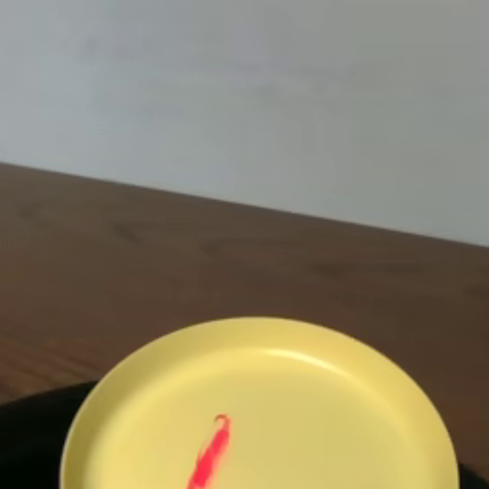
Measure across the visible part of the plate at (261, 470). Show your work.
True size: about 18.5 cm
Edges: (61, 477), (456, 477)
Size in pixels = 456 - 61 = 395 px
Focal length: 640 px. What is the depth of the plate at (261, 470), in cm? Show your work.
Distance = focal length * true size / size in pixels = 640 * 18.5 / 395 = 30.0 cm
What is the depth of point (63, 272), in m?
0.521
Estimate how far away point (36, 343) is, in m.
0.434
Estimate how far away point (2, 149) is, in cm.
73.9
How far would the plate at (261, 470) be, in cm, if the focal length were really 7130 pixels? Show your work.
Distance = focal length * true size / size in pixels = 7130 * 18.5 / 395 = 333.9 cm
